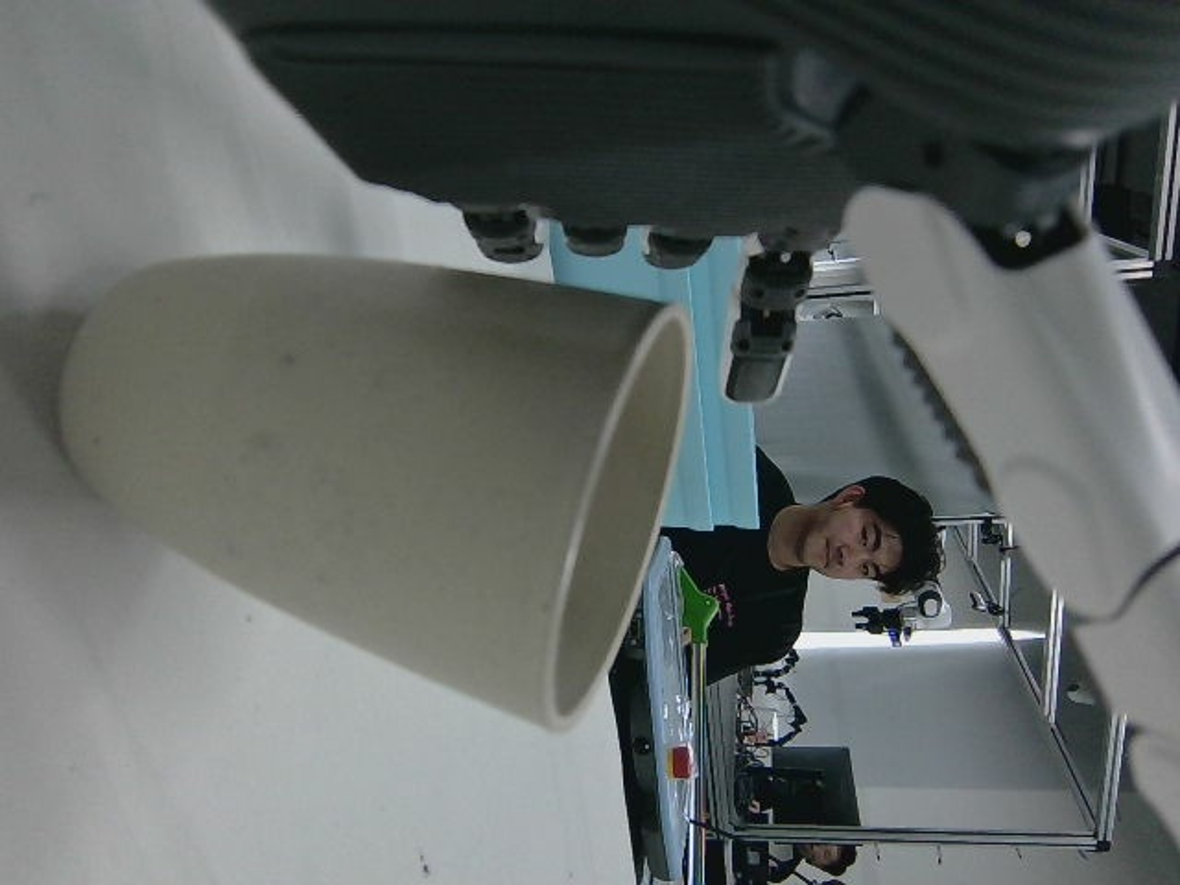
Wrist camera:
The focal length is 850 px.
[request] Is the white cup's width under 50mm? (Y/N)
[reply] N
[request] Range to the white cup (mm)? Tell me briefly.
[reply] The camera is 122mm from the white cup.
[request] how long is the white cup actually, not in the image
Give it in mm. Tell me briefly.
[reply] Around 121mm long.
